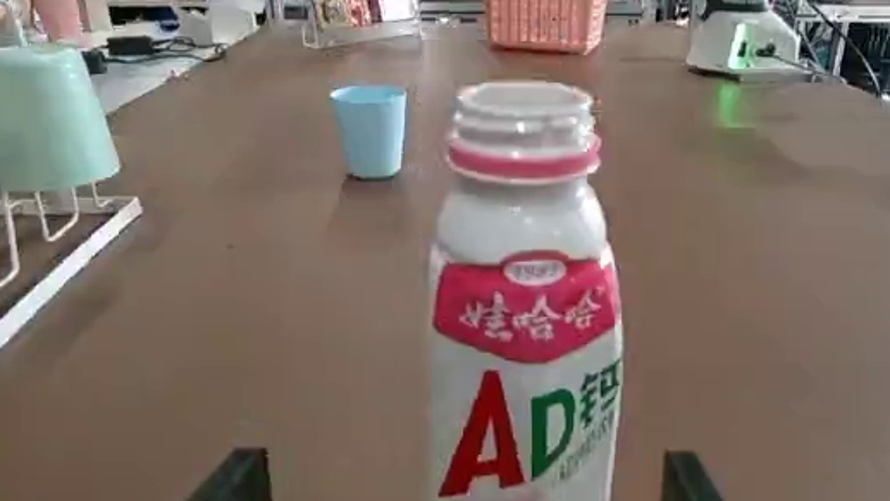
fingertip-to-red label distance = 0.04 m
